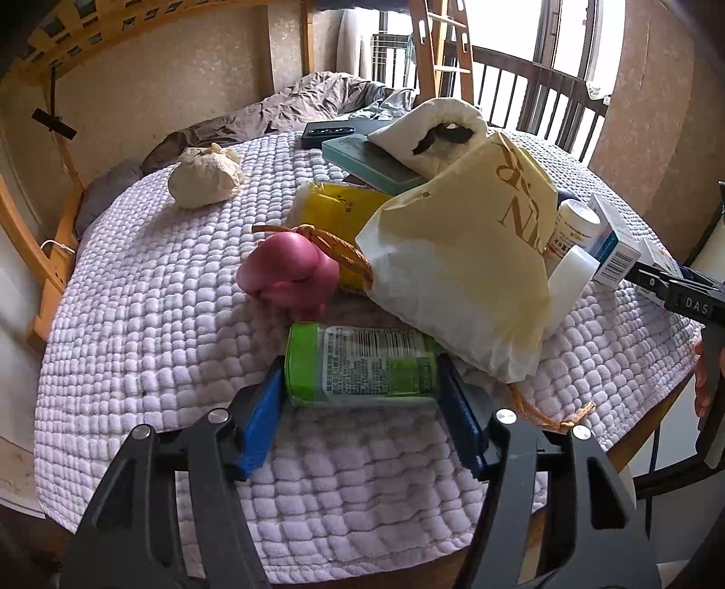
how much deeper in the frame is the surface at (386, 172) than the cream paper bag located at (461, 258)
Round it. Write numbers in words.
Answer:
two inches
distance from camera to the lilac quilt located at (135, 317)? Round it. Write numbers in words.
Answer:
five inches
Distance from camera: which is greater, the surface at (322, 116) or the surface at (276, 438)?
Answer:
the surface at (322, 116)
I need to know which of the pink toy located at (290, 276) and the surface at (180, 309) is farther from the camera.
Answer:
the surface at (180, 309)
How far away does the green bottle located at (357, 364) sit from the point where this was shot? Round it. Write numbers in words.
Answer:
four inches
